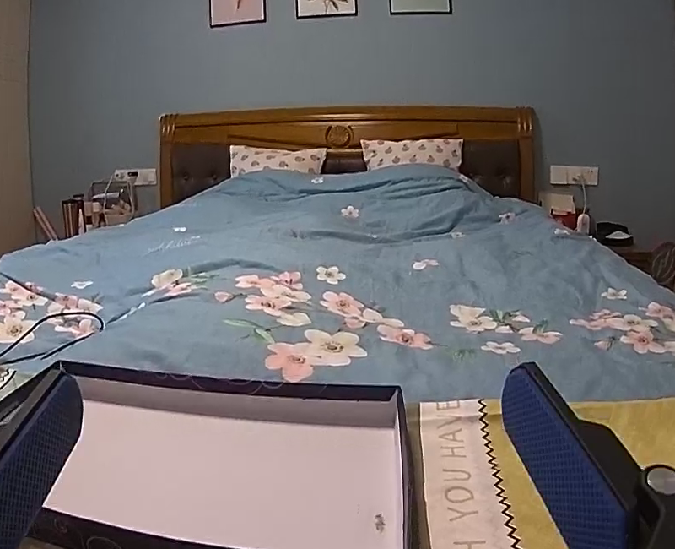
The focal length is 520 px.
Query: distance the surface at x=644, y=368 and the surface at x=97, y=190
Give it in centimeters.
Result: 270 cm
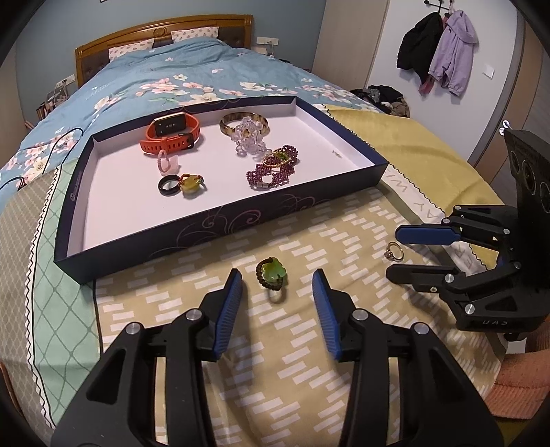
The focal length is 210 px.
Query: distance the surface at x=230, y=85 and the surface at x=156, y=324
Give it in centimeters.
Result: 85 cm
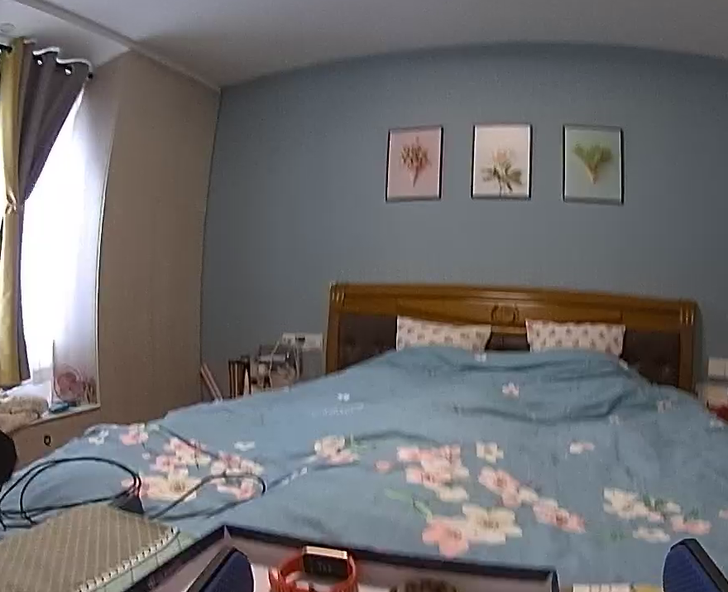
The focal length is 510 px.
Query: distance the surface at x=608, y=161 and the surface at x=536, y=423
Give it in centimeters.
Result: 157 cm
